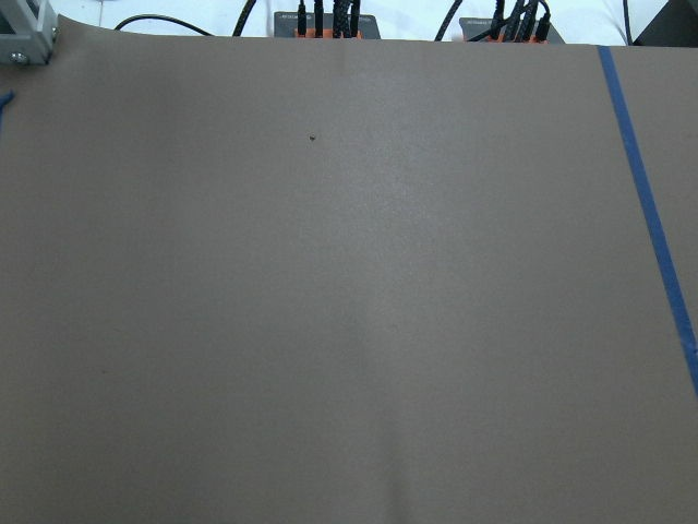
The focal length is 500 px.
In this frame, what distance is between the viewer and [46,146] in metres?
0.29

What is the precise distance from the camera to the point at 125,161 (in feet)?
0.97

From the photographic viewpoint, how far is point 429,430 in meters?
0.26

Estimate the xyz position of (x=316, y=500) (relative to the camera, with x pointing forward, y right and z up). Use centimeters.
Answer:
(24.4, -1.6, -11.6)

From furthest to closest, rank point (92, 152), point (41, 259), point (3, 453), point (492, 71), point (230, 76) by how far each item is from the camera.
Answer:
1. point (492, 71)
2. point (230, 76)
3. point (92, 152)
4. point (41, 259)
5. point (3, 453)

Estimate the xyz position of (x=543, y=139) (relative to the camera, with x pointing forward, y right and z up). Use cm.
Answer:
(33.7, 12.9, 8.1)

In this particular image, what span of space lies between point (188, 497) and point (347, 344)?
0.348 ft

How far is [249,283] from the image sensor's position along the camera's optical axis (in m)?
0.28

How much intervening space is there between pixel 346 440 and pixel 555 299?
14.6 centimetres

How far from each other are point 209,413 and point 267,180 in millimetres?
135

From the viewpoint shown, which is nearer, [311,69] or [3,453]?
[3,453]

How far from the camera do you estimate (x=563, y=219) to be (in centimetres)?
31.7

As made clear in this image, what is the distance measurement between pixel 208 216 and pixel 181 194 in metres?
0.02

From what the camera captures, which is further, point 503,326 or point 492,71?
point 492,71

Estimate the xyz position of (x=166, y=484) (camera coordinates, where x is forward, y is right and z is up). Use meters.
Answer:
(0.239, -0.087, -0.106)

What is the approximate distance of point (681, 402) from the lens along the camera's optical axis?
0.28 metres

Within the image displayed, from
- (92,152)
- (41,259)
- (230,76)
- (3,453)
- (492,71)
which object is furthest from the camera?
(492,71)

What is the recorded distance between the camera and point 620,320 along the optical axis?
0.30 metres

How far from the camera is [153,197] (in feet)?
0.95

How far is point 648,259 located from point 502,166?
107mm

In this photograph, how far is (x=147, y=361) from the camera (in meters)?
0.26

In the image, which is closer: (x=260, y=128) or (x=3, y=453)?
(x=3, y=453)

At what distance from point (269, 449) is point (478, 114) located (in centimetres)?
24.5
